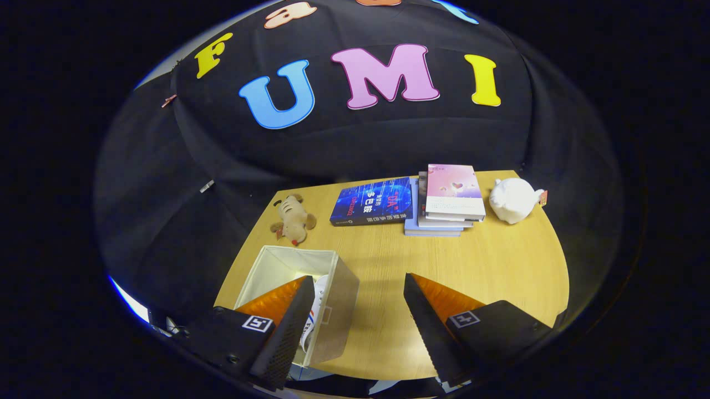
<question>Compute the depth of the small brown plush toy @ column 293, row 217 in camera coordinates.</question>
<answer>The small brown plush toy @ column 293, row 217 has a depth from the camera of 62.0 centimeters.</answer>
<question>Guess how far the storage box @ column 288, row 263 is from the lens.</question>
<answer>Seen from the camera, the storage box @ column 288, row 263 lies at a depth of 42.9 centimeters.</answer>
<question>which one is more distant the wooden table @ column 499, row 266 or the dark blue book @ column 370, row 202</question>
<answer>Depth comparison of the wooden table @ column 499, row 266 and the dark blue book @ column 370, row 202: the farther is the dark blue book.</answer>
